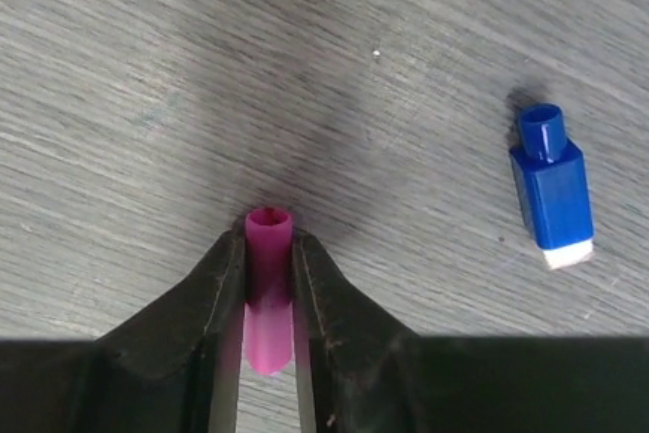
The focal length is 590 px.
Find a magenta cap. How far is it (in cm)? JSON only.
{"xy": [270, 233], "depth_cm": 13.5}
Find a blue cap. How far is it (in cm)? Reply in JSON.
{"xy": [549, 184], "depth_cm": 12.8}
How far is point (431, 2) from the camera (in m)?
0.12
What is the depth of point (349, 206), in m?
0.14
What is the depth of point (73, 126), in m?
0.14
